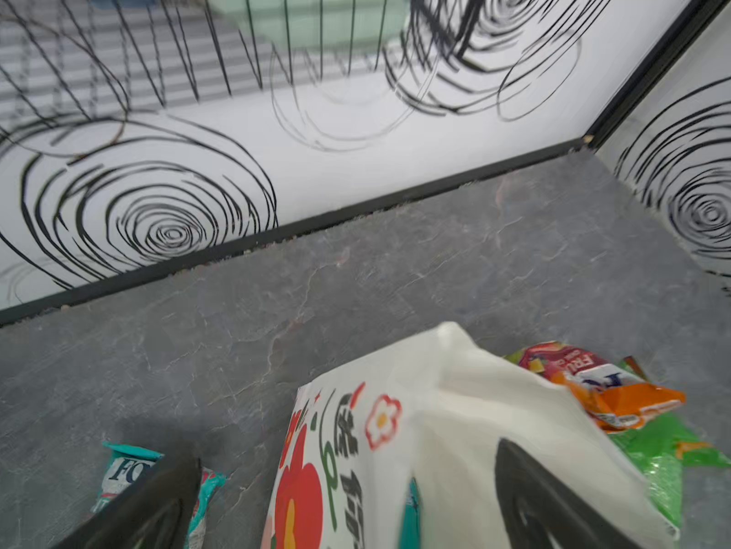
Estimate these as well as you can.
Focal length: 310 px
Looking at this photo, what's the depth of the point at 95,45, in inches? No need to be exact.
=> 9 inches
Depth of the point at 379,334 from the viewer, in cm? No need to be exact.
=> 40 centimeters
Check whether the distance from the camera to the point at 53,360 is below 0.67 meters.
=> yes
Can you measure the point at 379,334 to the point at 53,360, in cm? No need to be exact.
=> 40 centimeters
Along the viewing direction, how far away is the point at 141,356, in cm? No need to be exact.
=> 36 centimeters
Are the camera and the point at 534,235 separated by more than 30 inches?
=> no
